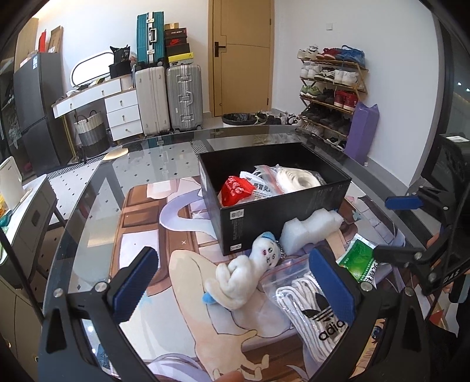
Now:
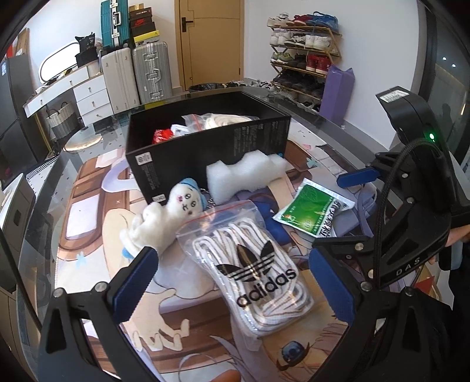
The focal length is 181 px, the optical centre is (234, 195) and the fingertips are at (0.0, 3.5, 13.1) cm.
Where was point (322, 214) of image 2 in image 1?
[368, 267]
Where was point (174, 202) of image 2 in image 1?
[259, 255]
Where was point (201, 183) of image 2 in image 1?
[276, 236]
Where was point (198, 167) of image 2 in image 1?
[274, 221]
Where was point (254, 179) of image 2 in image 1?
[320, 235]
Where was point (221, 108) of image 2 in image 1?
[282, 157]
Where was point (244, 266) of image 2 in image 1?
[322, 310]
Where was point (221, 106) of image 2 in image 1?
[283, 156]
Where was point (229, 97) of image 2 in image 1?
[291, 149]
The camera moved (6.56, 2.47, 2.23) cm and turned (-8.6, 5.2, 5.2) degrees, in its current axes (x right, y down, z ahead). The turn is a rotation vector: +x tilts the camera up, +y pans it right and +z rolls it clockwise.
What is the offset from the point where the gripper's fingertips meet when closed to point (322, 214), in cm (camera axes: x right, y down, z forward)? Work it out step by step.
Same point in image 1: (368, 267)
Lens distortion: too large to triangulate
Depth by eye ≈ 16.0 cm
Right of the camera ≈ 8.6 cm
Down from the camera ≈ 1.8 cm
Offset = (right, down, depth) - fingertips = (8.6, 1.8, 16.0) - (0.0, 3.5, 13.1) = (8.6, -1.7, 2.9) cm
Between the fingers? no
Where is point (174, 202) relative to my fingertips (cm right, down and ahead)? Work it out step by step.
Same point in image 1: (259, 255)
Lens distortion: small
Corrected for the turn = (259, 255) rotated by (8.6, -5.2, -5.2) degrees = (246, 224)
Parallax in x = 246 - 174 = 72 px
Pixels from centre = 246 - 234 = 12 px
Depth = (focal length × move right - pixels from centre × move ahead) / parallax = (181 × 6.56 - 12 × 2.23) / 72 = (1187.36 - 26.76) / 72 = 1160.6 / 72 = 16.1 cm
Right of the camera ≈ -5.6 cm
Down from the camera ≈ 0.6 cm
Offset = (right, down, depth) - fingertips = (-5.6, 0.6, 16.1) - (0.0, 3.5, 13.1) = (-5.6, -2.9, 3.0) cm
Between the fingers? no
